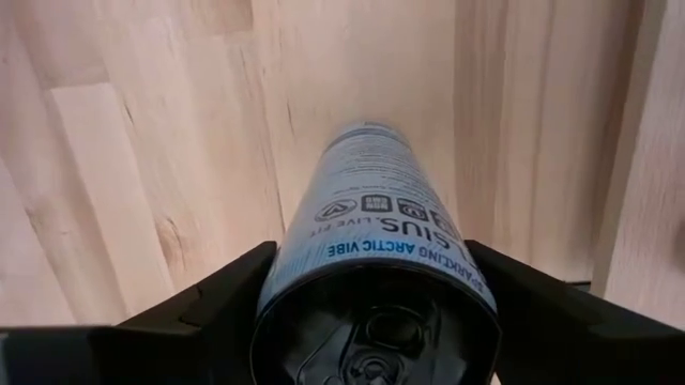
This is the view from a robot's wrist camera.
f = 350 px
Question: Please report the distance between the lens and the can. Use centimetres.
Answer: ~6.9 centimetres

